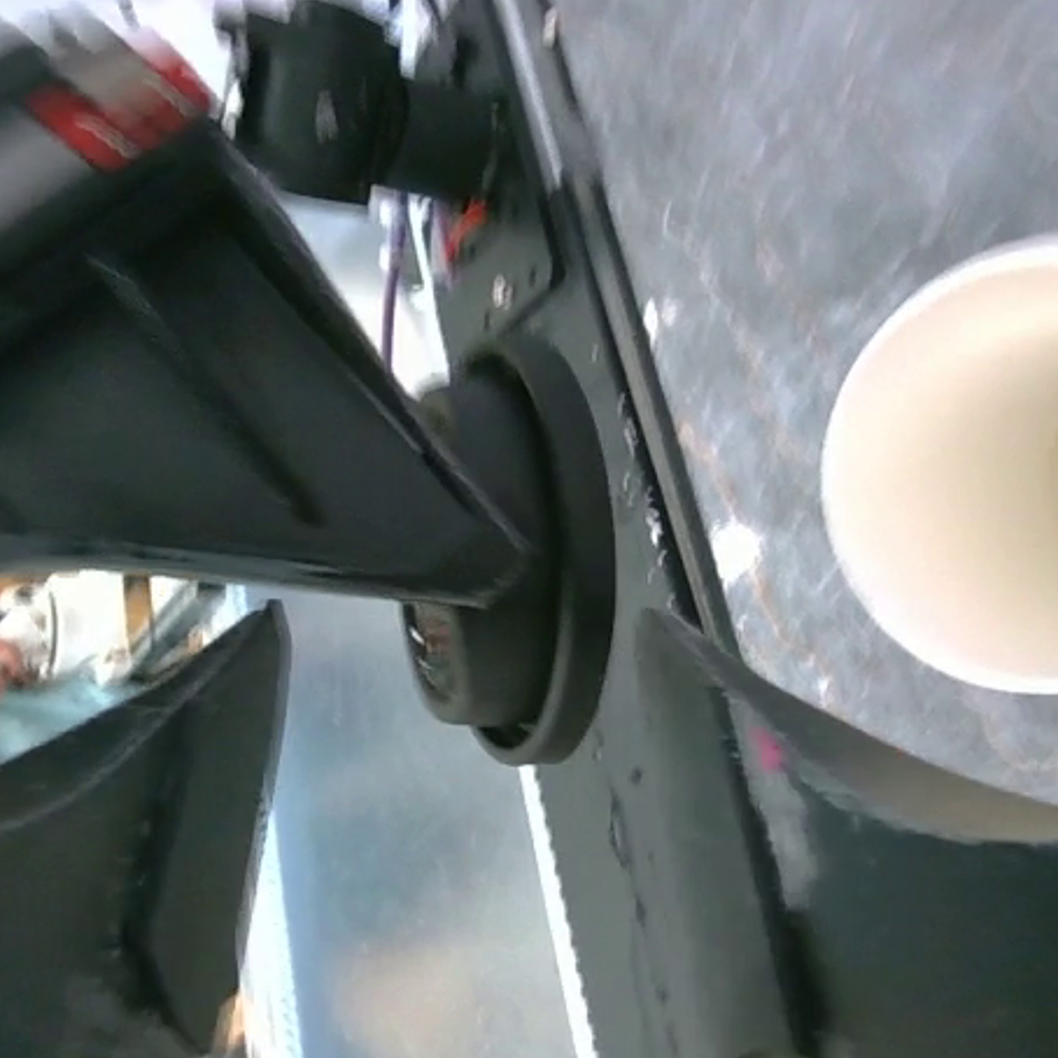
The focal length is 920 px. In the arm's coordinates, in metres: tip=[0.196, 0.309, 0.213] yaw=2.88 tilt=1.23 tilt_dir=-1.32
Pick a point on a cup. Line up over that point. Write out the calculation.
Cup: at (1024, 469)
Going straight down, the gripper lands at: (534, 630)
Offset right in the image ≈ 0.007 m
Offset up in the image ≈ 0.041 m
Image right, in the arm's axes = (cos(yaw), sin(yaw)) = (cos(2.88), sin(2.88)) = (-0.966, 0.259)
Image up, in the arm's axes = (-sin(yaw), cos(yaw)) = (-0.259, -0.966)
Move = offset right × image right + offset up × image up = 0.007 × (-0.966, 0.259) + 0.041 × (-0.259, -0.966) = (-0.017, -0.038) m
New position = tip + move = (0.196, 0.309) + (-0.017, -0.038) = (0.179, 0.271) m
Length of the move = √((-0.017)² + (-0.038)²) = 0.042 m
Lined up already (within 0.02 m)? 0.042 ≥ 0.02, so no
